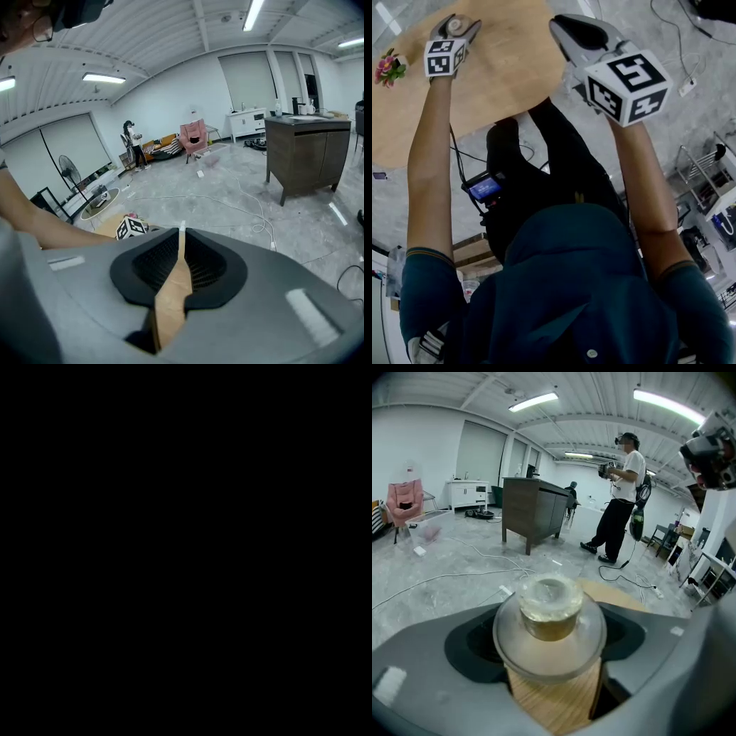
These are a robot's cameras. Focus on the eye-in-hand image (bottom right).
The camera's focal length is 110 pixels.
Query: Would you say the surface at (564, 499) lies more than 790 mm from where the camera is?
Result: yep
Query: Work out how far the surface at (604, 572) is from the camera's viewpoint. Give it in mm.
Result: The camera is 1220 mm from the surface at (604, 572).
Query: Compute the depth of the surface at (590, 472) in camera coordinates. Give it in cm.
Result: 443.8 cm from the camera.
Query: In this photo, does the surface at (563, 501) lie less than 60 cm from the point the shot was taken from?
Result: nope
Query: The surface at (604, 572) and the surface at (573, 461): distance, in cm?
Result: Just about 573.1 cm.
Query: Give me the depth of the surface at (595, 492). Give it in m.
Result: Looks like 4.759 m.
